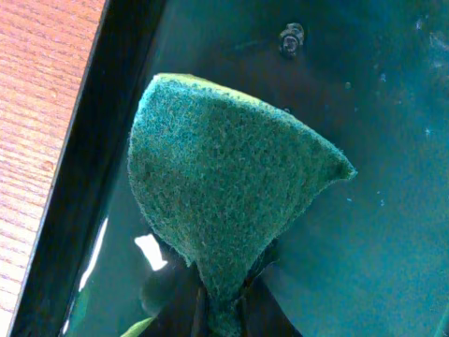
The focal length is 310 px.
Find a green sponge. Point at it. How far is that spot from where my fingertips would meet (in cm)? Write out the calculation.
Where the fingertips would meet: at (219, 276), depth ≈ 9.5 cm
Green sponge: at (233, 167), depth ≈ 8.0 cm
Ahead = object depth - fingertip depth = 8.0 - 9.5 = -1.5 cm
Right of the fingertips ≈ 0.4 cm
Down from the fingertips ≈ -3.4 cm
Total distance = √(ahead² + right² + down²) = √((-1.5)² + 0.4² + (-3.4)²) = 3.7 cm
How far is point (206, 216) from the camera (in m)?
0.082
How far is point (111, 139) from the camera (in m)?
0.130
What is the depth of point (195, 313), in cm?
6.6
